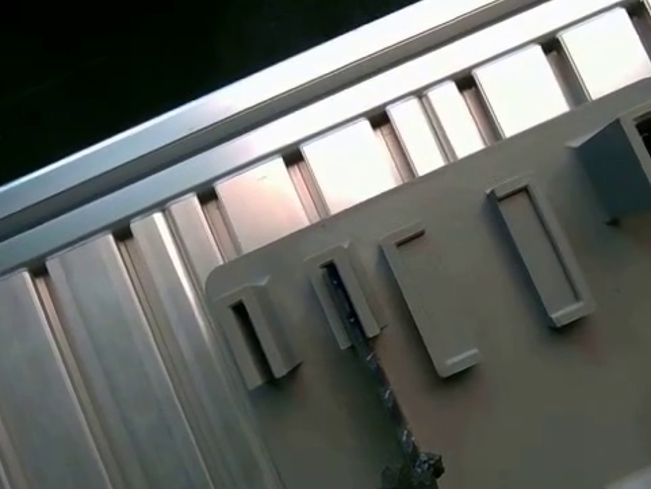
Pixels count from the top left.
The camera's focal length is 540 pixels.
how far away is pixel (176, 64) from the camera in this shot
1085 mm, roughly.
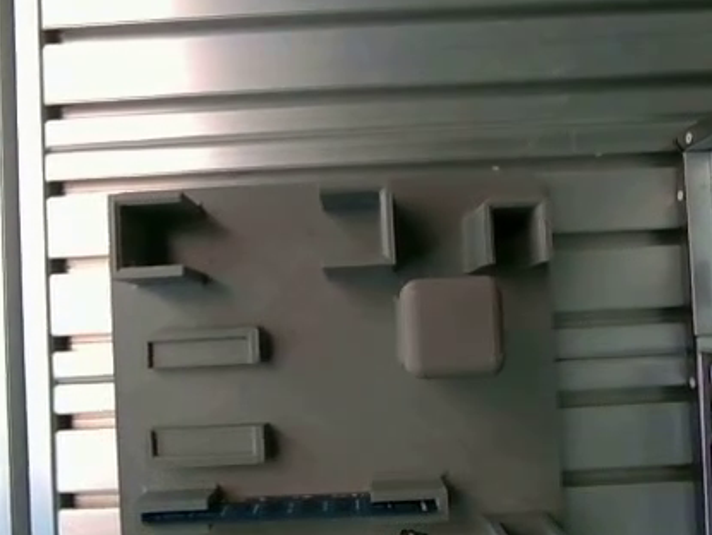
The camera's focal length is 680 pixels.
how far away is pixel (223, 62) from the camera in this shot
353 mm, roughly.
